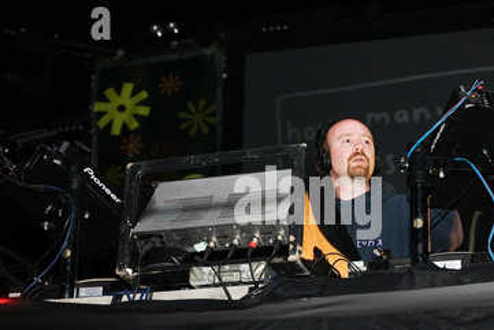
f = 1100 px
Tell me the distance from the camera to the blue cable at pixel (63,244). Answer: About 11.4 ft.
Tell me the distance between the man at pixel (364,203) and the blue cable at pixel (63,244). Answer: I'd say 4.1 ft.
